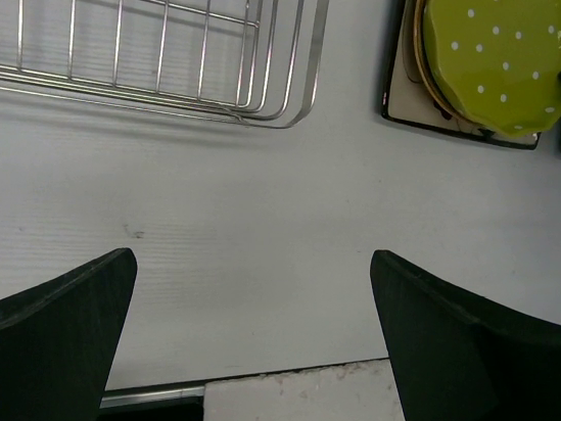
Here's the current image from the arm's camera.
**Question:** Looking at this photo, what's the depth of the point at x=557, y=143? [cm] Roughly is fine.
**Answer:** roughly 48 centimeters

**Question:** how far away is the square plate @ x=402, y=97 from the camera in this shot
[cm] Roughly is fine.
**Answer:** roughly 37 centimeters

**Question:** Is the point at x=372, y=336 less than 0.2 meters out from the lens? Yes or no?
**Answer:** no

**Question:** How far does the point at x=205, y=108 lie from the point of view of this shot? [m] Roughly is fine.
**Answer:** roughly 0.32 meters

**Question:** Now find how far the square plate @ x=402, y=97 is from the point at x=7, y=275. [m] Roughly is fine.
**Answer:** roughly 0.36 meters

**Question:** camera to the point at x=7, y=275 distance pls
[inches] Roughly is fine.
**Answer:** roughly 11 inches

